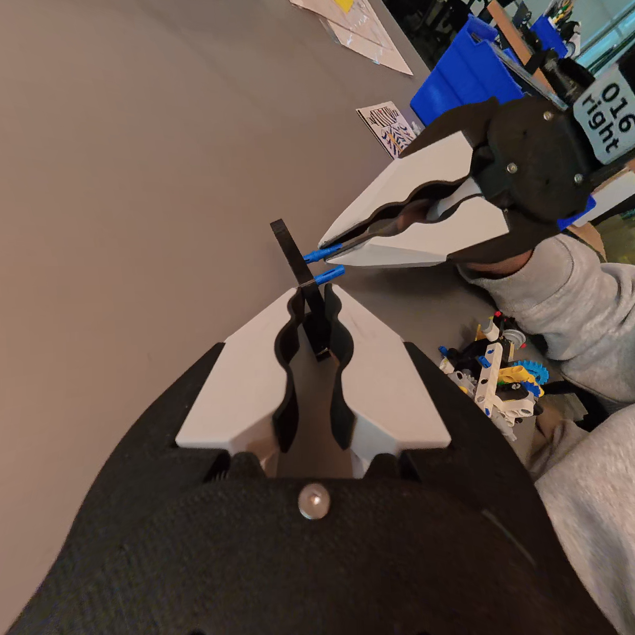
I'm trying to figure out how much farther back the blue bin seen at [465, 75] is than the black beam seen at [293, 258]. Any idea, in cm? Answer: 20.3 cm
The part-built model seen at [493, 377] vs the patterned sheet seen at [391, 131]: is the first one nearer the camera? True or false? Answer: true
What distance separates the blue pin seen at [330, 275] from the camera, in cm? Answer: 14.1 cm
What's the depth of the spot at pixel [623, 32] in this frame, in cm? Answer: 372.8 cm
